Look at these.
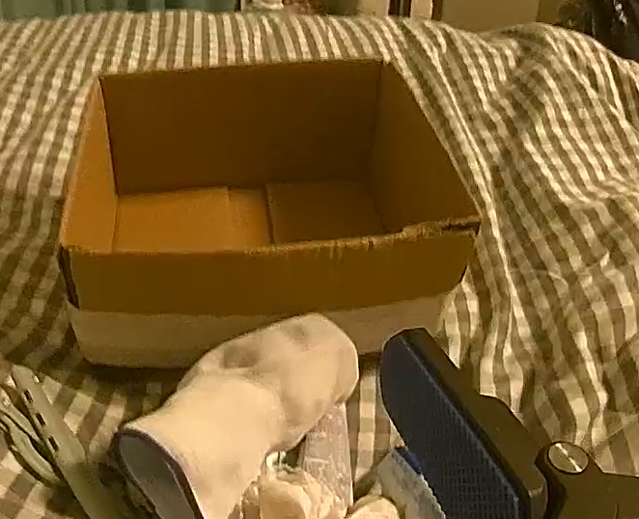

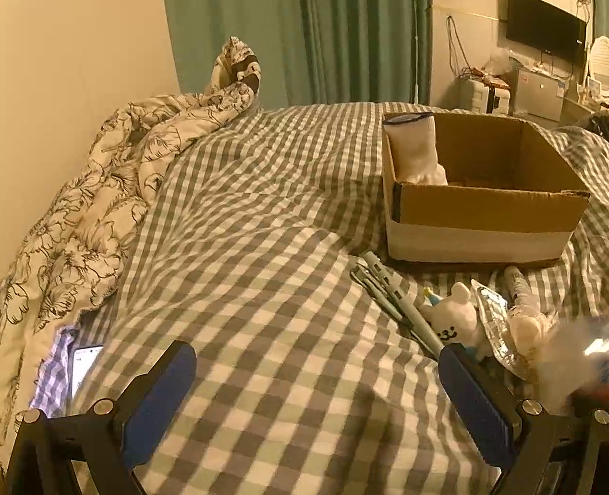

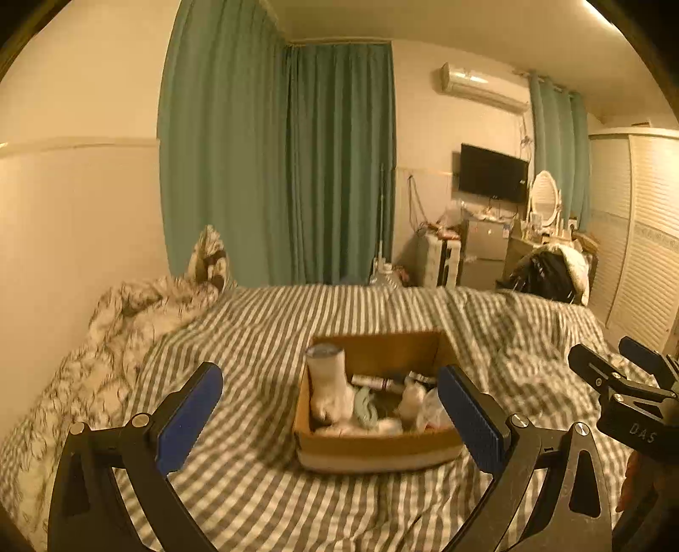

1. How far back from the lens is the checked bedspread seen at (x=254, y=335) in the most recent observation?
54.1 cm
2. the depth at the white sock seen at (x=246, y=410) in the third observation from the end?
24.9 cm
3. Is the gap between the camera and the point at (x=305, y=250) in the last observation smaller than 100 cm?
No
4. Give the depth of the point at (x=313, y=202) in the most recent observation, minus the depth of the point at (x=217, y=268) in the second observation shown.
207.3 cm
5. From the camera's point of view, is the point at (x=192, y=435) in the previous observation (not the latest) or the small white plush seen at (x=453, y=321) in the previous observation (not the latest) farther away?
The small white plush seen at (x=453, y=321) in the previous observation (not the latest)
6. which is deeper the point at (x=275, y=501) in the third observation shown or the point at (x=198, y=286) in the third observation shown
The point at (x=198, y=286) in the third observation shown
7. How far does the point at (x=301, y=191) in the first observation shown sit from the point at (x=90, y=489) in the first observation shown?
29.9 cm
